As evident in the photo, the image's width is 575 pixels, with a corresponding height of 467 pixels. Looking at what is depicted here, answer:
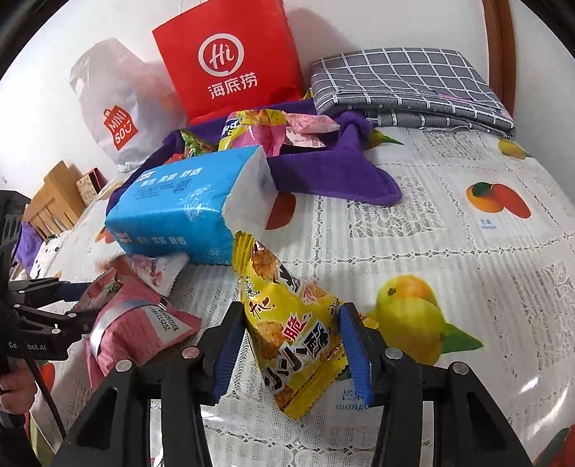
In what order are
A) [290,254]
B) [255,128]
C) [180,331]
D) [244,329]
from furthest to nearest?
[255,128] > [290,254] > [180,331] > [244,329]

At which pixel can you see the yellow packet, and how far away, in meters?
(293,332), 0.097 meters

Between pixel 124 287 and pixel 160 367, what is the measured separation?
3.95 inches

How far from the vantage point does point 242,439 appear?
0.285 ft

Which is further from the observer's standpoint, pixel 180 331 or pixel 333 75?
pixel 333 75

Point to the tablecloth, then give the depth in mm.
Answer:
[479, 256], 128 mm

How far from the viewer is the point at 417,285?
0.425 ft

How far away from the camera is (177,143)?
394 millimetres

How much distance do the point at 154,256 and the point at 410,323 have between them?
0.21 m

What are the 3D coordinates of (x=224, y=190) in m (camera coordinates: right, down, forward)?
(-0.041, -0.028, 0.148)

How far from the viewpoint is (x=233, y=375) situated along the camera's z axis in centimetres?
11.6

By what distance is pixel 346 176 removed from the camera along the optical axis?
0.637 ft

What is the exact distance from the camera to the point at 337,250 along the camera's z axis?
0.17 meters

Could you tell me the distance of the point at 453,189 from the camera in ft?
0.59

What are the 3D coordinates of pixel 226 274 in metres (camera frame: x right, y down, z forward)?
(-0.047, 0.031, 0.173)

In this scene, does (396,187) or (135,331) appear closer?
(135,331)

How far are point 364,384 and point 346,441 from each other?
0.171 ft

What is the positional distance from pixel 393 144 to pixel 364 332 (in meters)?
0.25

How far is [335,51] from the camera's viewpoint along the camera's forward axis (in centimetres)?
37.5

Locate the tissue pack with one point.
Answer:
[182, 206]
